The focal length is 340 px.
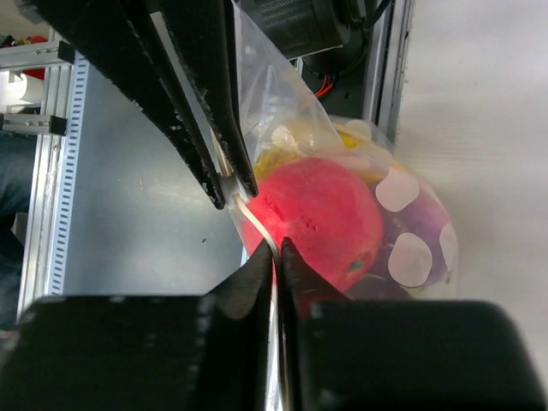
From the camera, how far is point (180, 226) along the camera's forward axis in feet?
1.496

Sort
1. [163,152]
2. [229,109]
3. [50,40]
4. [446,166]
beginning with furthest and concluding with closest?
[50,40]
[163,152]
[446,166]
[229,109]

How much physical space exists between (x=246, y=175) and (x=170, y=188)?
34.8cm

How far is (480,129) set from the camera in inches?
11.91

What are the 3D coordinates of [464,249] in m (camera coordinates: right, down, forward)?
(0.173, 0.039, 0.307)

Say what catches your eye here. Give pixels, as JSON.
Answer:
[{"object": "purple onion", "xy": [411, 227]}, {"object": "red round fruit", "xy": [321, 218]}]

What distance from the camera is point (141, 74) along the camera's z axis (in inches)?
3.99

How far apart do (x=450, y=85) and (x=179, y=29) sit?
0.297 m

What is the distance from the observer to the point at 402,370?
35 mm

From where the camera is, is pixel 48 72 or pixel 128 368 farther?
pixel 48 72

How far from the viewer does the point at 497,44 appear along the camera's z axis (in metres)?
0.298

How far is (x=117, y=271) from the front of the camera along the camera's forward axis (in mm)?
510

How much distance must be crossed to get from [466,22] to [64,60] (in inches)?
22.20

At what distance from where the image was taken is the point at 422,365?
1.39 inches

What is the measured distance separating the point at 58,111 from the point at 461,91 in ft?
1.973

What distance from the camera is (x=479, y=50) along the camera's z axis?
0.996 feet

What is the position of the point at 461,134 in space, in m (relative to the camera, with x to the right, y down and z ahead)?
(0.172, -0.069, 0.309)

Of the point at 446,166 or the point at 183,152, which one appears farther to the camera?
the point at 446,166
